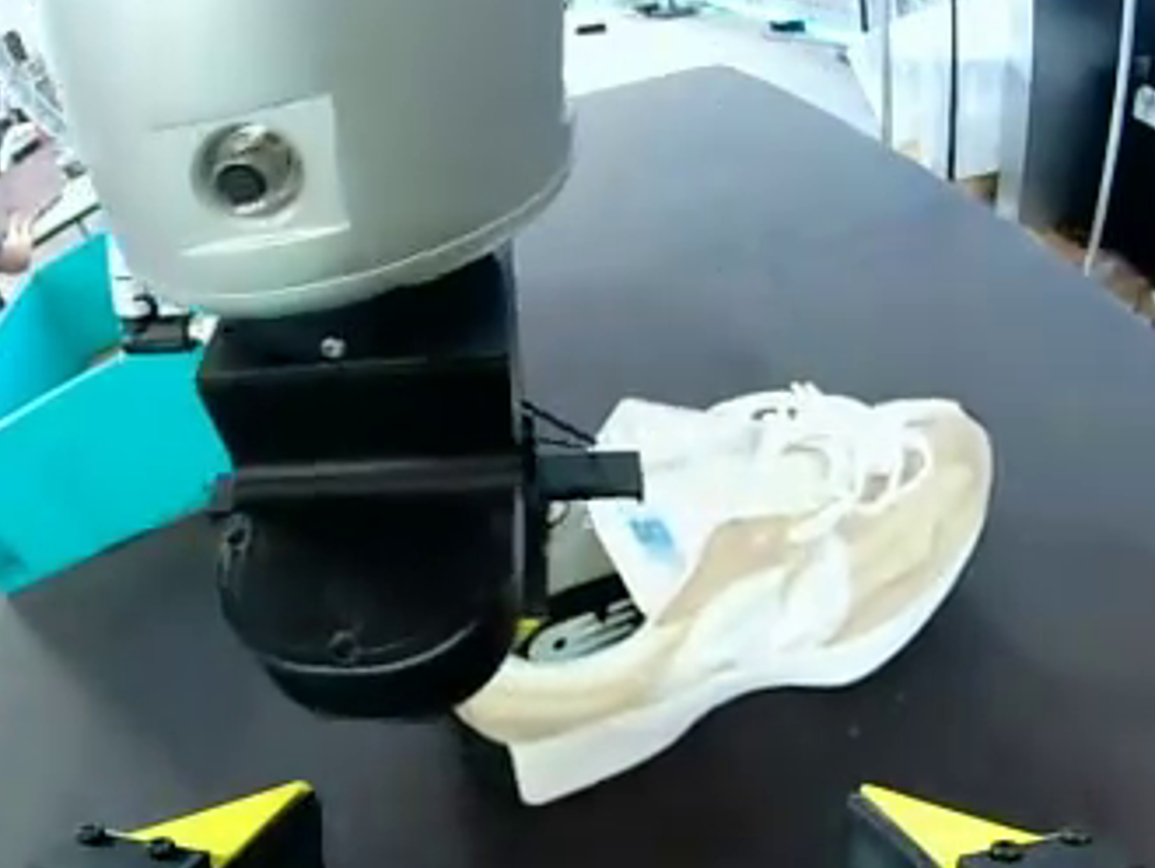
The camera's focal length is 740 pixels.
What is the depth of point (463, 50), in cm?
8.6
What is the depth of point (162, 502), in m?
0.477
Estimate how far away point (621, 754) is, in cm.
30.7
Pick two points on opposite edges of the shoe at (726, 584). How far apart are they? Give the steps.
True size ≈ 12.8 cm
Edges: (657, 405), (767, 689)
Size in the image = √((767 - 657)² + (689 - 405)²) = 305 px
